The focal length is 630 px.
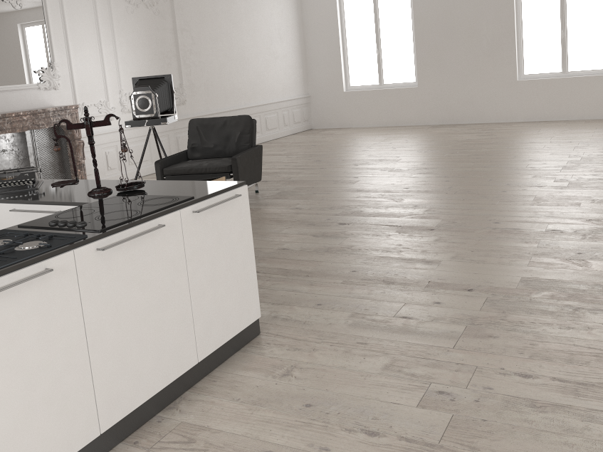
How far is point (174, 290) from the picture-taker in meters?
2.97

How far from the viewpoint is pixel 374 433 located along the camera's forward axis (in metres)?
2.63

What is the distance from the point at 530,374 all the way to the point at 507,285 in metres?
1.15

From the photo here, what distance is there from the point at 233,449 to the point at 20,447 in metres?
0.78

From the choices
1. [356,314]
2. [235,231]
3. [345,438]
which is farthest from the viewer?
[356,314]

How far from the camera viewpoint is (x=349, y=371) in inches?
124

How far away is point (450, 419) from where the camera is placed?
2674 millimetres

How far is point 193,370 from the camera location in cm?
315

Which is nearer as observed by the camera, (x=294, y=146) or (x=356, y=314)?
(x=356, y=314)

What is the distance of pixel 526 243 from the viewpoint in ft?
15.8

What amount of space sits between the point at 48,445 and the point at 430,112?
38.8ft

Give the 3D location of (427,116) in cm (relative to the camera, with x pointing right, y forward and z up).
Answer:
(270, 1325, 234)

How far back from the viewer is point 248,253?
3505 millimetres

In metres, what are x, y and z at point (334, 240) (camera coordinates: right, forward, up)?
(0.28, 5.36, -0.12)

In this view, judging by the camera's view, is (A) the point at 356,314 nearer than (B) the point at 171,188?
No

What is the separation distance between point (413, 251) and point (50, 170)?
5416mm

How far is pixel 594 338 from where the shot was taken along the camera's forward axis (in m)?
3.23

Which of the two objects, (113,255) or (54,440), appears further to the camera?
(113,255)

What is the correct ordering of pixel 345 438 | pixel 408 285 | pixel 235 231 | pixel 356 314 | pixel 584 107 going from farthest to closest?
pixel 584 107, pixel 408 285, pixel 356 314, pixel 235 231, pixel 345 438

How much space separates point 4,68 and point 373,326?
6.18m

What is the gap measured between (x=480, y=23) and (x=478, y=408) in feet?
36.1

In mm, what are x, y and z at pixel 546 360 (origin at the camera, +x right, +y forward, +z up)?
(1166, 3060, -636)

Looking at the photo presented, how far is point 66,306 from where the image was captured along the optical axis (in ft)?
7.98
